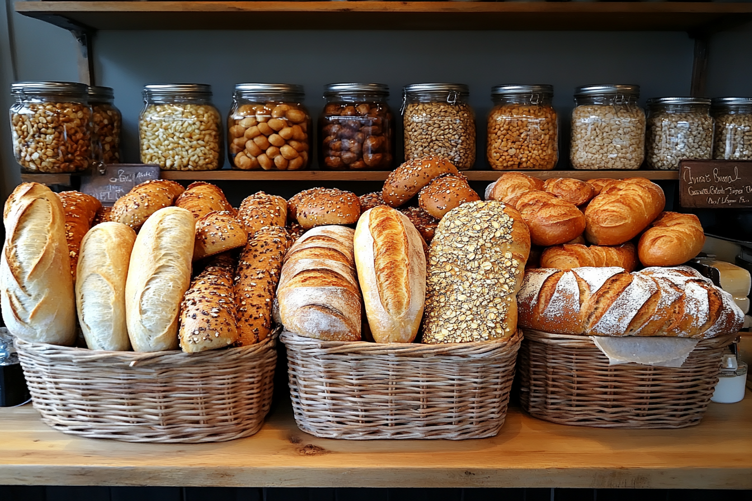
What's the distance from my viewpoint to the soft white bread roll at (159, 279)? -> 1.21 m
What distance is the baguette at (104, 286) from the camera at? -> 1.22 m
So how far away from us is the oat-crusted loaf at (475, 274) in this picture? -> 1.26 m
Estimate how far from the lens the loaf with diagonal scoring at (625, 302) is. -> 1.24 m
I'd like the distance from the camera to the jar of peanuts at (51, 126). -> 1.76 m
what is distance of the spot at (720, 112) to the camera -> 1.92 m
